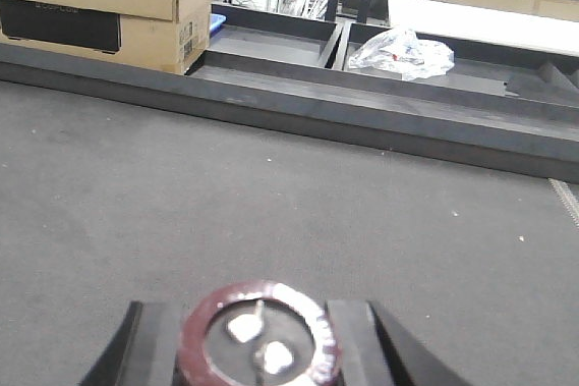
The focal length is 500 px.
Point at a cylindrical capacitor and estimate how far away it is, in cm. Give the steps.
Position in the image: (258, 349)
Opposite edges: (180, 371), (338, 371)
Apparent size = 338 - 180 = 158 px
True size ≈ 2.7 cm
Depth = focal length * true size / apparent size = 500 * 2.7 / 158 = 8.5 cm
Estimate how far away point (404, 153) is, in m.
0.91
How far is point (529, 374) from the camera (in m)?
0.53
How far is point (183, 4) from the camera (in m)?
0.93
